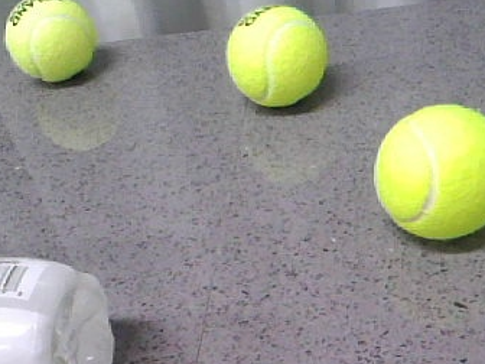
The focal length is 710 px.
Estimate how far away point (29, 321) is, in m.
0.268
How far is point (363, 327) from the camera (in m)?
0.329
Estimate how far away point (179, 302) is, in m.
0.360
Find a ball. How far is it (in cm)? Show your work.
Position in the image: (446, 163)
Edges: (414, 113), (474, 232)
Apparent span = √((474 − 414)² + (232 − 113)²) = 133 px
Physical span ≈ 6.5 cm
Distance = focal length × physical span ÷ apparent span = 710 × 6.5 ÷ 133 = 34.7 cm
